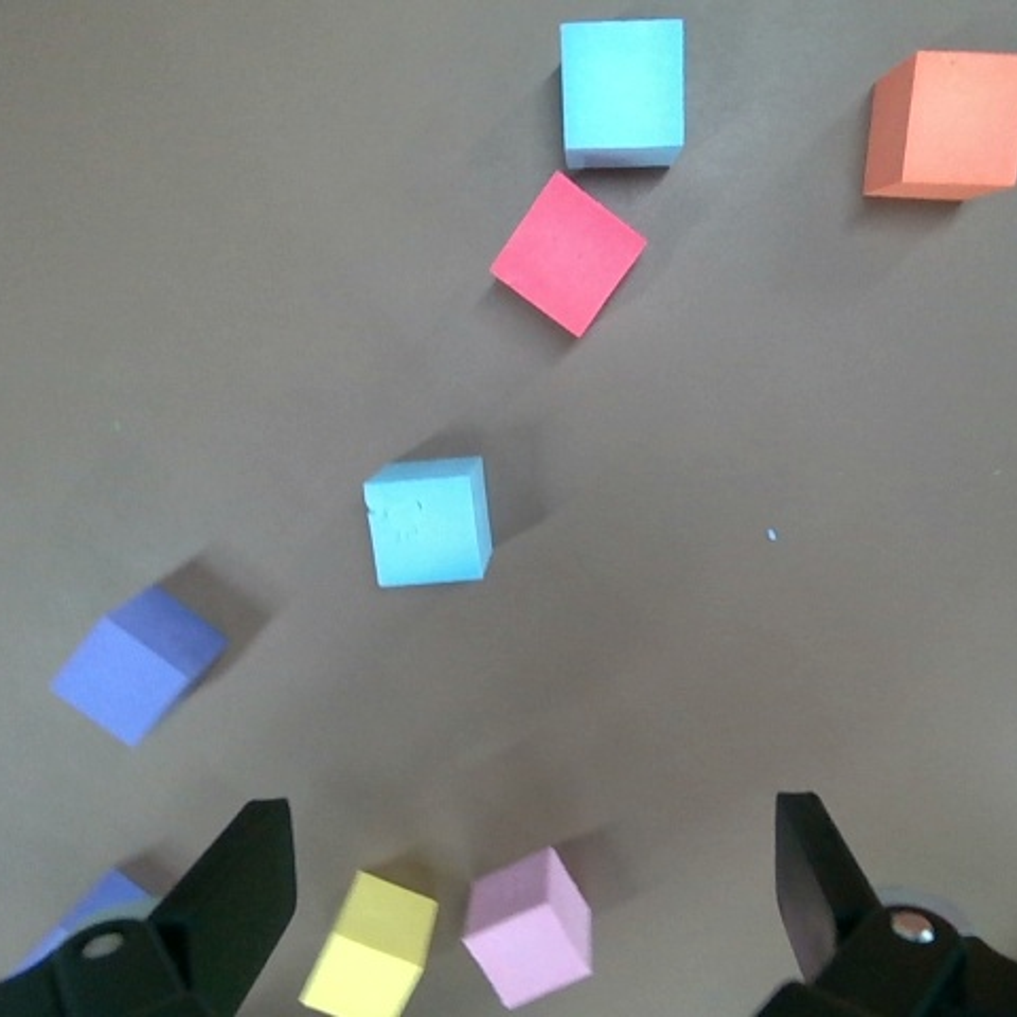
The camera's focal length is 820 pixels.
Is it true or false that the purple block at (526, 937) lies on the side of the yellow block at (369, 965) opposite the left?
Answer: True.
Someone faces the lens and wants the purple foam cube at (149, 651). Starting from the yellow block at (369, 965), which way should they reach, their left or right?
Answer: Right.
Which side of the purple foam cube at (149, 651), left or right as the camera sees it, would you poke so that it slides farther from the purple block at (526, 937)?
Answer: Right.
